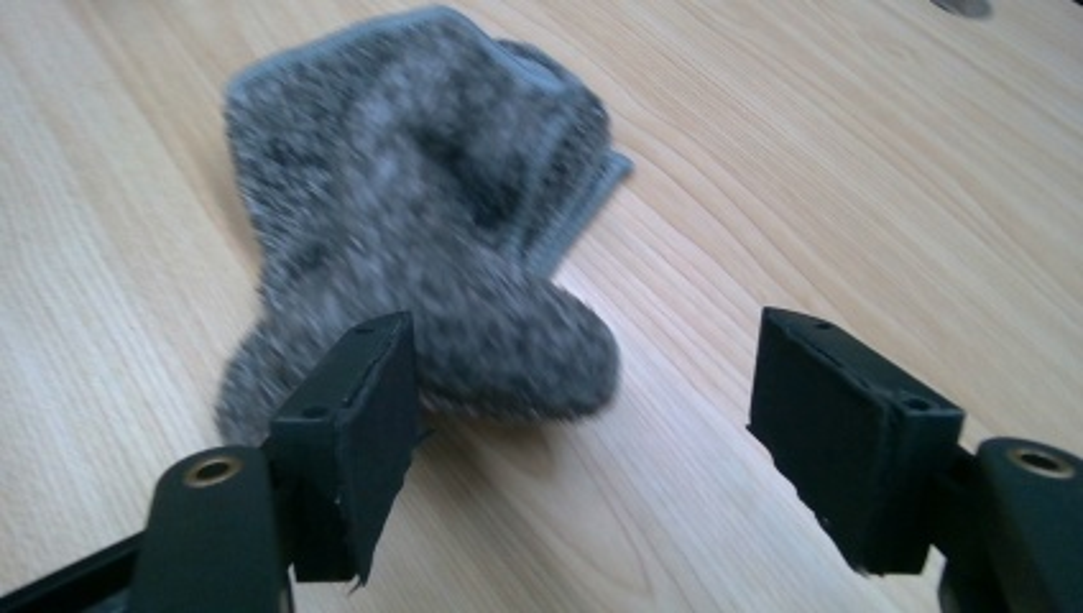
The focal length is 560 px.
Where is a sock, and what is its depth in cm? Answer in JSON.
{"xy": [422, 231], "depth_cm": 14.0}
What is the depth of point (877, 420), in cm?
6.8
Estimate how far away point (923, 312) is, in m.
0.212
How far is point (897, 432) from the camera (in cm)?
6.6
